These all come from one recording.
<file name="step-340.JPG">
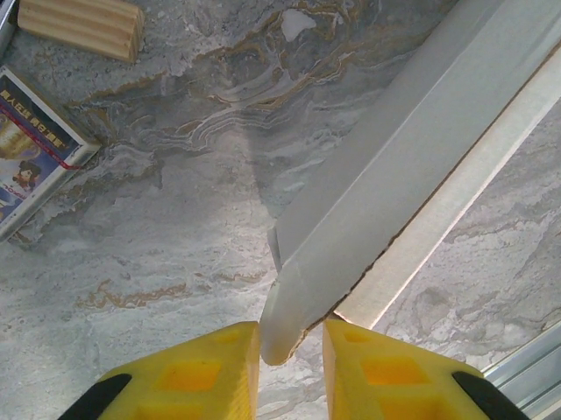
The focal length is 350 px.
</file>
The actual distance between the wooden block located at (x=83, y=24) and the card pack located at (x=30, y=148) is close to 7.5 centimetres.
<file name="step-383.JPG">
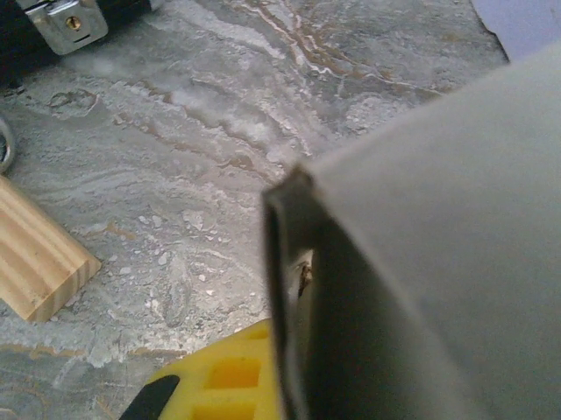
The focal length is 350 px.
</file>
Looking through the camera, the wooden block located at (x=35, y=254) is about 12.7 centimetres away.
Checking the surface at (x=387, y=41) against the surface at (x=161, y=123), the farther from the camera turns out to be the surface at (x=387, y=41).
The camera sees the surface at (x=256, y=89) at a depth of 17.4 centimetres.
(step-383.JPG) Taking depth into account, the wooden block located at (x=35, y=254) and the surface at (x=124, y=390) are 6.1 centimetres apart.
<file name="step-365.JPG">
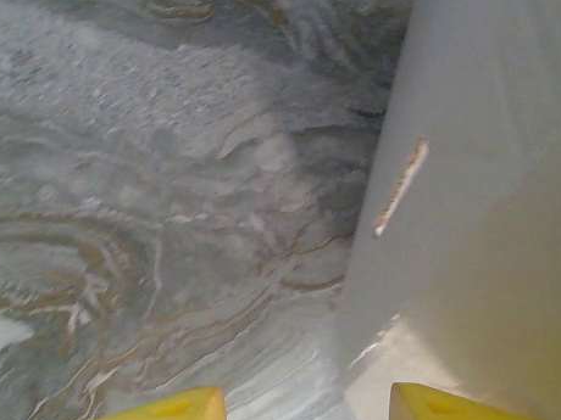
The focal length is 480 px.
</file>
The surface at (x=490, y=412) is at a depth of 7.3 centimetres.
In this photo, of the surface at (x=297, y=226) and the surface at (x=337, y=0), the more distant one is the surface at (x=337, y=0).
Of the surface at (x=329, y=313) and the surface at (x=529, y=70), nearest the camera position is the surface at (x=529, y=70).
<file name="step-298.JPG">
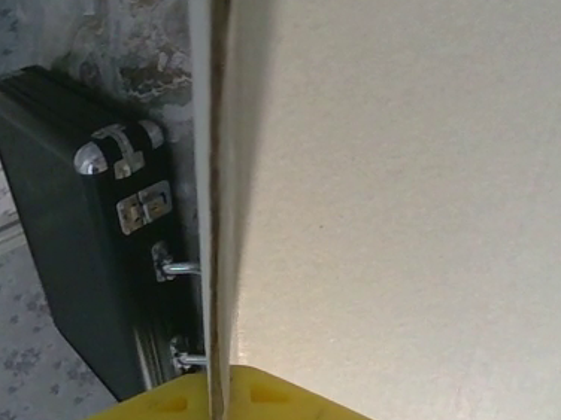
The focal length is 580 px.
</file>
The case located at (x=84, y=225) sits 39.6 centimetres from the camera.
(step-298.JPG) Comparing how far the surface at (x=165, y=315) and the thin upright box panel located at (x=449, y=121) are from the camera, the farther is the surface at (x=165, y=315).
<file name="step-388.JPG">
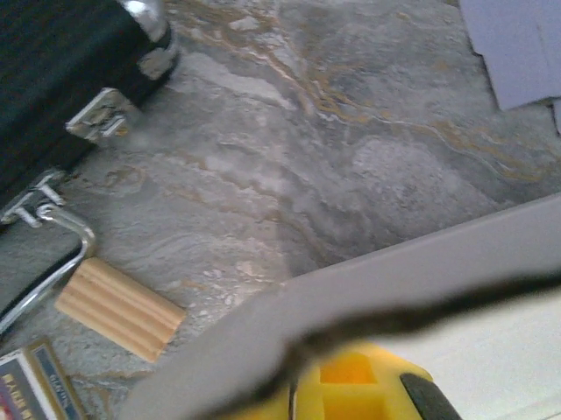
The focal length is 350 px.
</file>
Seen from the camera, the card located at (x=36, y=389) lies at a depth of 17.0 centimetres.
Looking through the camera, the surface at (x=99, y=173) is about 19.2 centimetres away.
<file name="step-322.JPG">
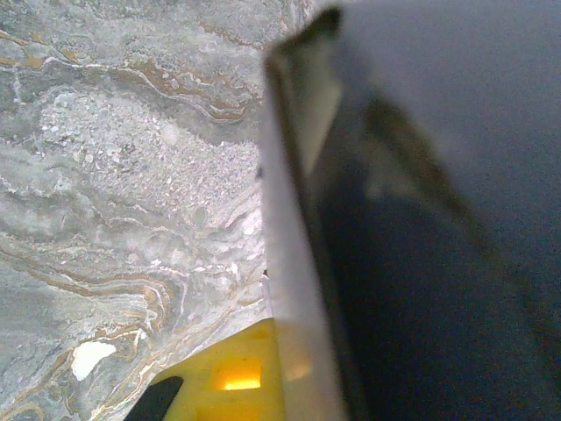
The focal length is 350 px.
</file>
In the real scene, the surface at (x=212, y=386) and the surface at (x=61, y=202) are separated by 13.6 centimetres, point to point.
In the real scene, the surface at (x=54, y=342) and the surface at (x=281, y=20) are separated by 25.5 centimetres, point to point.
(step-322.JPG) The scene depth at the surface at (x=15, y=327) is 15.0 centimetres.
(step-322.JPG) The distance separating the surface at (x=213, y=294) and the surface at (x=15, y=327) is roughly 11.5 centimetres.
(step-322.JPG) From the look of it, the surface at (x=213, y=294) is 24.1 centimetres from the camera.
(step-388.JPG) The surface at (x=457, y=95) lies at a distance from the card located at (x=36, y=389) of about 28.8 centimetres.
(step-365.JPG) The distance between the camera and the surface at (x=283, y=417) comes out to 17.8 centimetres.
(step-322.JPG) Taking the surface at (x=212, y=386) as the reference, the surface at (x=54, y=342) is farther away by 9.9 centimetres.
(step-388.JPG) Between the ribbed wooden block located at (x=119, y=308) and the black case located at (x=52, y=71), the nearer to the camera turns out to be the black case.
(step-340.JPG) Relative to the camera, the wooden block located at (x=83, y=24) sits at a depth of 19.0 centimetres.
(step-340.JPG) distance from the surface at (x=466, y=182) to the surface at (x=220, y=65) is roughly 17.1 centimetres
